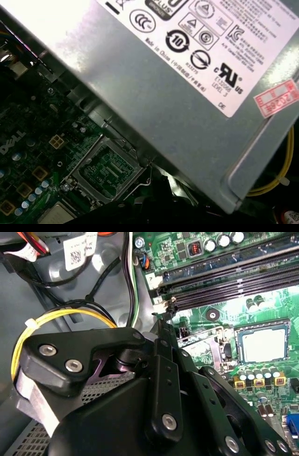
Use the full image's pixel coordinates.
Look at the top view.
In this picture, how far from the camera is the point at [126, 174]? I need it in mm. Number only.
179
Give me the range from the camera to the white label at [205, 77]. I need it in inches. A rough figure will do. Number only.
2
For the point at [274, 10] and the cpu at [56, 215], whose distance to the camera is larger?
cpu at [56, 215]
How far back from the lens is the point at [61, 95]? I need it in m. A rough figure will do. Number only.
0.18
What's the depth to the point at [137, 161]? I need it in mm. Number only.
158
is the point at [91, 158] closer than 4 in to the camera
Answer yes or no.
No.
